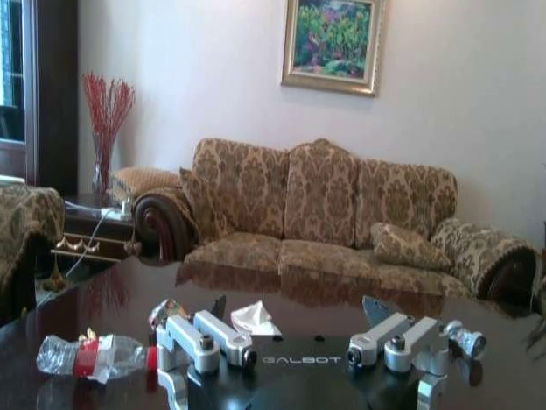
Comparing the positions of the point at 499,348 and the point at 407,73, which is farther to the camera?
the point at 407,73

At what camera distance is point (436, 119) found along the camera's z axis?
91.00 inches

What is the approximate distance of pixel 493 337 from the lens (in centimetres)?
86.1

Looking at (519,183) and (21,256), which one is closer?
(21,256)

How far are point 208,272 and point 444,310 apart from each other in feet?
2.862

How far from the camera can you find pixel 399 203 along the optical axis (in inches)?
80.49

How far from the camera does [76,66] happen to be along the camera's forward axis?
2443mm

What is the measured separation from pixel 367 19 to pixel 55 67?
2.482 m

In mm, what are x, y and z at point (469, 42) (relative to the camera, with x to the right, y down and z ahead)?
(1574, -974, 2244)

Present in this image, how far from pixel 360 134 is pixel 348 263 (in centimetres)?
109.3

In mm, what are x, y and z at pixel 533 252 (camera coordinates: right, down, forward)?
(1344, 185, 1431)

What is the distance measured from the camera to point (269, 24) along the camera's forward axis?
2354 mm

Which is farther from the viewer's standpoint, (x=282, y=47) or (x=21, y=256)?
(x=282, y=47)

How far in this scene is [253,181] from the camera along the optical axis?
7.025 ft

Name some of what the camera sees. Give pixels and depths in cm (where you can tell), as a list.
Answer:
- bottle (91, 356): 52.6 cm
- tissue (256, 320)

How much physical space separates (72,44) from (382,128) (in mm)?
2626

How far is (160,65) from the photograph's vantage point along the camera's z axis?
2437 millimetres

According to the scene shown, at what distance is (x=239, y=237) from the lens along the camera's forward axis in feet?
6.087
